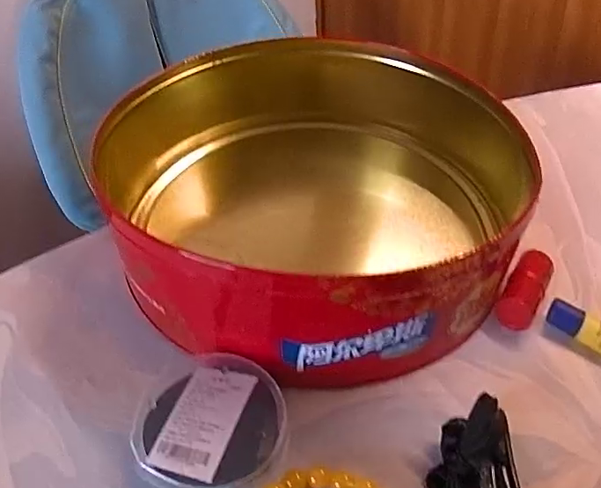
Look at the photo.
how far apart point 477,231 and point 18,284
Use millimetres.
about 325 mm
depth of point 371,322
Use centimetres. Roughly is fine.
about 25 cm
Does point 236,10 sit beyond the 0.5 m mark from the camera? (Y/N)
Y
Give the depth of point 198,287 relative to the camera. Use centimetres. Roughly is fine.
about 25 cm
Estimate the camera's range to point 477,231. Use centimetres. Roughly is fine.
about 37 cm
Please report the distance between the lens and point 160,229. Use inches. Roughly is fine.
about 15 in
